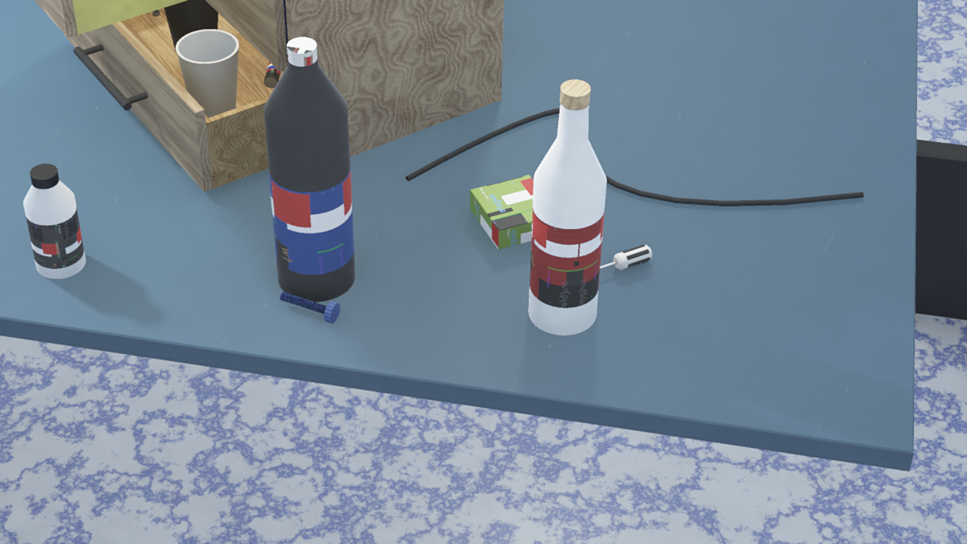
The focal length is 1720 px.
lens-to-screwdriver at <631, 258> distance: 1.97 m
the spot at pixel <91, 57> z-depth: 2.25 m
distance from camera to the cup at <210, 69>: 2.09 m
the bottle at <567, 223> depth estimate: 1.79 m
measured distance the screwdriver at <631, 258> to the spot at pixel <78, 298>: 0.62 m
